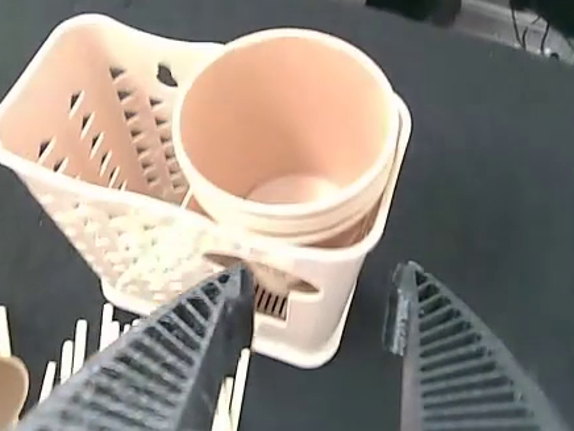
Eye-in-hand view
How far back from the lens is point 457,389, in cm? Point 457,389 sits about 9.1cm away.
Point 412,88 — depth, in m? 0.397m from the camera.
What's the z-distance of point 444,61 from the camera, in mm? I'd say 405mm.
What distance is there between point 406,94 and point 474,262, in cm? I'd say 12.1cm.
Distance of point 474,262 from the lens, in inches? It's about 13.9in away.
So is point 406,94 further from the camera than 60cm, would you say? Nope
